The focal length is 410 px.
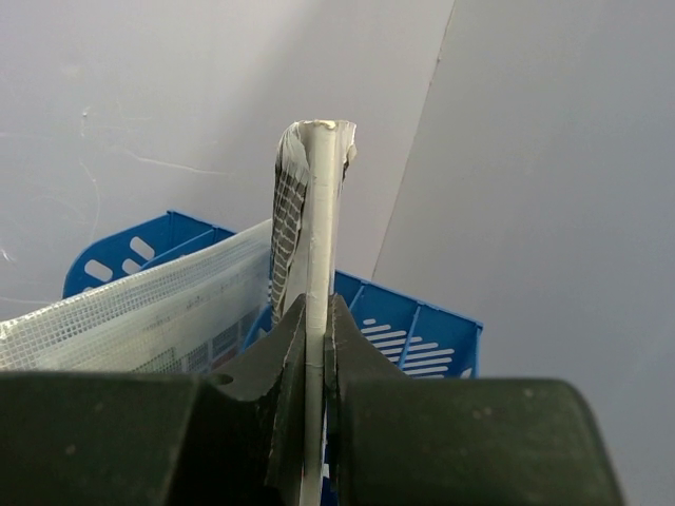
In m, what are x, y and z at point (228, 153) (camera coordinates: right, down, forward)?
(-0.134, -0.129, 0.504)

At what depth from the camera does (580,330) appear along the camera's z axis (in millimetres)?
408

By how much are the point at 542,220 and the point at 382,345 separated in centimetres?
22.4

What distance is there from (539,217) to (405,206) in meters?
0.227

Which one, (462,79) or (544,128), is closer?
(544,128)

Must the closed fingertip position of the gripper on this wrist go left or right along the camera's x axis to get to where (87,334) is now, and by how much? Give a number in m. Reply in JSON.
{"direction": "left", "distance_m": 0.135}

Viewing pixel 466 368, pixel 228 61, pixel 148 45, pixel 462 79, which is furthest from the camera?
pixel 462 79

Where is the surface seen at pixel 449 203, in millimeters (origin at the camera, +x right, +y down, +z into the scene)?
(152, -75, 560)

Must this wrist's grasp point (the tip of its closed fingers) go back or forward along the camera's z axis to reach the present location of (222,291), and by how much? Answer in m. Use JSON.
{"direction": "forward", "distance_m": 0.177}

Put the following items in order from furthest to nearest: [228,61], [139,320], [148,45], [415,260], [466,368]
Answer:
1. [415,260]
2. [228,61]
3. [148,45]
4. [466,368]
5. [139,320]

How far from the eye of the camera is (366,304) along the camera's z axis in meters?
0.374

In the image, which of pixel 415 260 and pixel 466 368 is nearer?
pixel 466 368

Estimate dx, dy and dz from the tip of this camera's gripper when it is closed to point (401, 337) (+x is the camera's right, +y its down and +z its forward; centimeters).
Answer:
(6.4, 5.5, 22.5)

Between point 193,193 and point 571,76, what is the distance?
1.438 feet

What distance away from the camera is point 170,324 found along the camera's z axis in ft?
0.928

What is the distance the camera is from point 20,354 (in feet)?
0.666

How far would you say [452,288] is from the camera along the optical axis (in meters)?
0.556

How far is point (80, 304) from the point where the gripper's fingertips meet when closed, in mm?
157

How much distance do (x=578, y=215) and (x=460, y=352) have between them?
0.190 m

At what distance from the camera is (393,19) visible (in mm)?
516

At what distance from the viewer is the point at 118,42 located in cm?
40.6

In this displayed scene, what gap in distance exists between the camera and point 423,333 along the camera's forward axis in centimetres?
36.6

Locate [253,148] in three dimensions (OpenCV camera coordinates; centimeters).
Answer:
(-10.5, -13.8, 51.4)

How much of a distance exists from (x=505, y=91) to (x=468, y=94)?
0.183 ft

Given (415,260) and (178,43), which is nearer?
(178,43)

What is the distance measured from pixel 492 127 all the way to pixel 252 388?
509mm

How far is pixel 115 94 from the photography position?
424 mm
